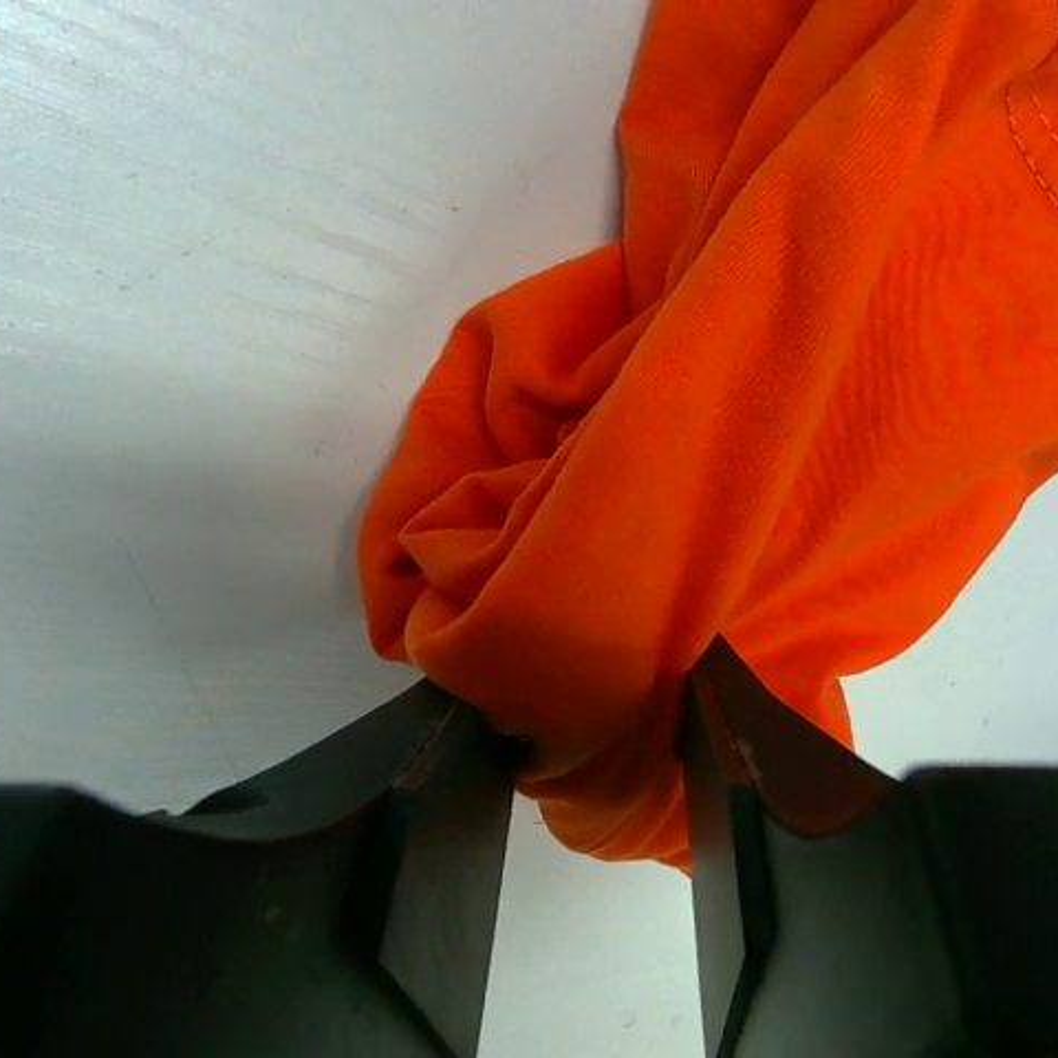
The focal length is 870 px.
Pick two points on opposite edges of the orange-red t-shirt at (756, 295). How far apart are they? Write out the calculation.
Real size ~ 10.0 cm
Opposite edges: (621, 173), (1009, 523)
Size in pixels = sqrt((1009 - 621)**2 + (523 - 173)**2) = 523 px
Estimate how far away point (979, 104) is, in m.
0.135
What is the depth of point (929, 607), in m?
0.167
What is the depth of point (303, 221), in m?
0.124
